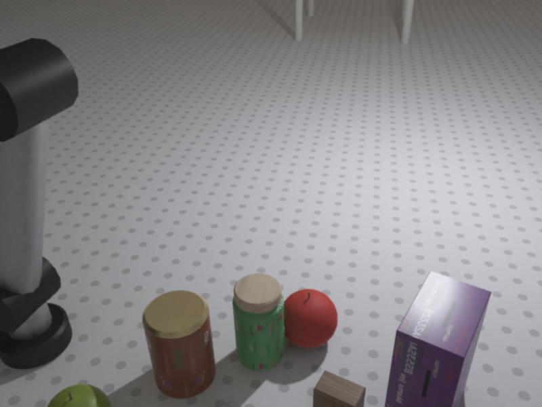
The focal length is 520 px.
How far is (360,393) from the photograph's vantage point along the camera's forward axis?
565 mm

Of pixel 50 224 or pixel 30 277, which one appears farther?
pixel 50 224

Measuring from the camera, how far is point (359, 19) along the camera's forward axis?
2.132 meters

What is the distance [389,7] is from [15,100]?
218.3 centimetres

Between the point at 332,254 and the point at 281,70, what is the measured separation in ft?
3.013

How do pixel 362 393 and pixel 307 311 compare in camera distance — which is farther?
pixel 307 311

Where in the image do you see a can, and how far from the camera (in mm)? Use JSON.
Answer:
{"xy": [180, 343], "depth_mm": 554}

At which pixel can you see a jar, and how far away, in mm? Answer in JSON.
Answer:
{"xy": [259, 321], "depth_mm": 587}

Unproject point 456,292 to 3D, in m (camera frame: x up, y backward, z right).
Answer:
(-0.090, -0.525, 0.189)

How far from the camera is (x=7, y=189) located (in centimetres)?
49.6

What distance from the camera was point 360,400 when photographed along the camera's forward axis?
561mm

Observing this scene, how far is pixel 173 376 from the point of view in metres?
0.581

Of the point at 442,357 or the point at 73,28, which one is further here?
the point at 73,28

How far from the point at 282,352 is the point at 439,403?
0.675 ft

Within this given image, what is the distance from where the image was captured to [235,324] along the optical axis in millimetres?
614

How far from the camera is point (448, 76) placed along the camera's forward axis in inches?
60.12

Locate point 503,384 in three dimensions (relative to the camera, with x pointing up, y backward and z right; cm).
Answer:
(-21.6, -61.4, 27.7)

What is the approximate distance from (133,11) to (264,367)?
2108 millimetres

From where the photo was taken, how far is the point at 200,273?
0.799m

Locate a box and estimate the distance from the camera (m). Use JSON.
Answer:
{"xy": [436, 344], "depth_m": 0.468}
